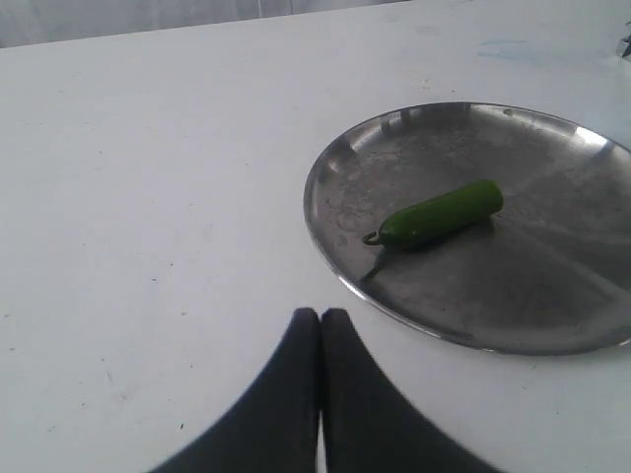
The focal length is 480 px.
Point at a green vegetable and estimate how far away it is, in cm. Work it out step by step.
Position in the image: (441, 213)
Endpoints: (368, 244), (502, 194)
Span in pixels = √((502 - 368)² + (244 - 194)²) = 143 px
Real span ≈ 9.5 cm
Depth = focal length × real span / span in pixels = 480 × 9.5 / 143 = 31.9 cm
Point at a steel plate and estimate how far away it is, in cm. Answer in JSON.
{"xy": [552, 306], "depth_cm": 27.5}
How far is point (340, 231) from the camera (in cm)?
32.4
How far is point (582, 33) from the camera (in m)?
0.588
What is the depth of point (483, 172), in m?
0.363
